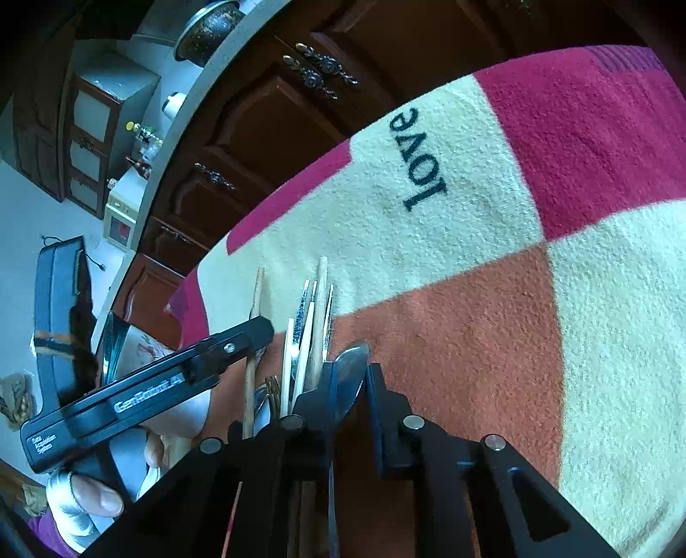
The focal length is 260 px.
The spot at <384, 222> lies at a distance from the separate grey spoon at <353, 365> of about 8 cm.
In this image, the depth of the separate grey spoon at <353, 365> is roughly 12 cm.
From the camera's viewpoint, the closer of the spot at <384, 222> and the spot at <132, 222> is the spot at <384, 222>.
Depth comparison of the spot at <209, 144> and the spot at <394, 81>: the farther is the spot at <209, 144>.
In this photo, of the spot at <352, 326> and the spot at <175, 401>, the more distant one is the spot at <352, 326>.
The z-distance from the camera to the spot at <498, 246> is 10 cm.
